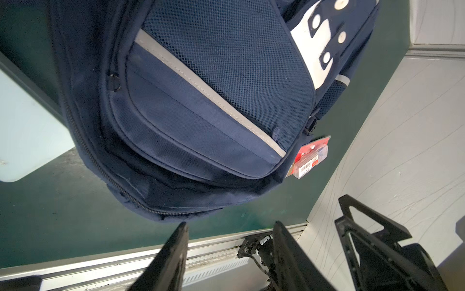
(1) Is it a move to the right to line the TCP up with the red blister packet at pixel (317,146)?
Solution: Yes
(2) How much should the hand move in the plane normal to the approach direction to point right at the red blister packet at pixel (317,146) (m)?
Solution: 0.251 meters to the right; 0.128 meters down
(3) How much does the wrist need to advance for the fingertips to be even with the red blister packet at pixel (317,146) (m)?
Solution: Approx. 0.341 meters
